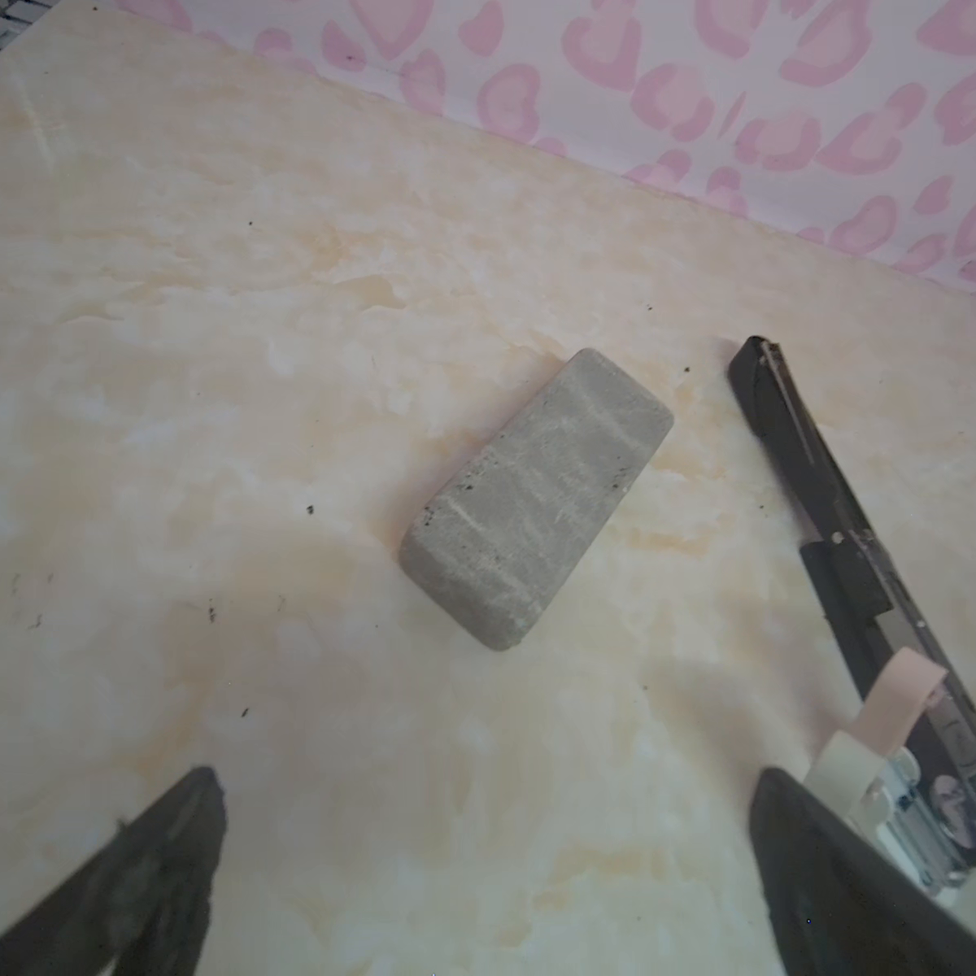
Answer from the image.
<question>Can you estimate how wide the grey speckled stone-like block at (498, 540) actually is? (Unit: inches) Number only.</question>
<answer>2.5</answer>
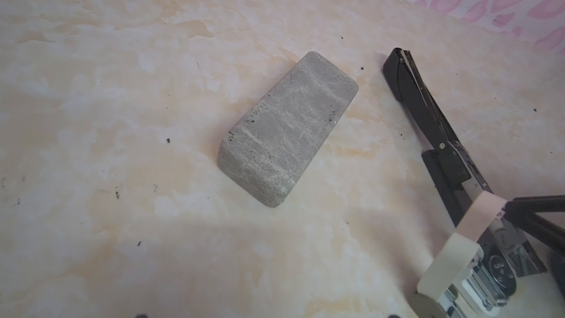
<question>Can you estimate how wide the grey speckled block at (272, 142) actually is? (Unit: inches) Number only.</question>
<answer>2.5</answer>
